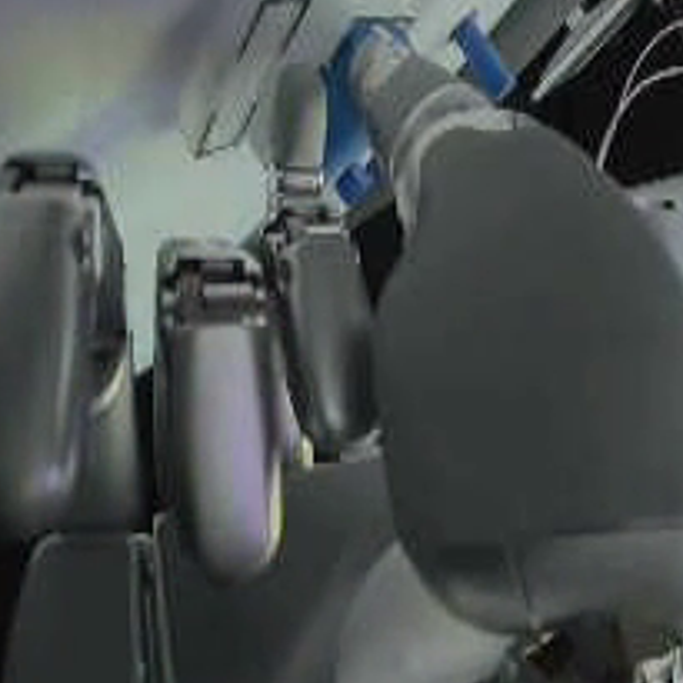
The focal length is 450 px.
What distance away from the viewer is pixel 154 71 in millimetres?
109

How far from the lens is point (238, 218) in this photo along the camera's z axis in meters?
0.25

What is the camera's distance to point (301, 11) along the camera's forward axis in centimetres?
10.7

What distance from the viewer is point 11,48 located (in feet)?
0.23

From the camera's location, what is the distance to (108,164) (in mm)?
127

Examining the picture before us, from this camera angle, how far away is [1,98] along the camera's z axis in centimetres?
7.8

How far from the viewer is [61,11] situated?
0.07 m

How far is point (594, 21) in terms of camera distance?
1343mm
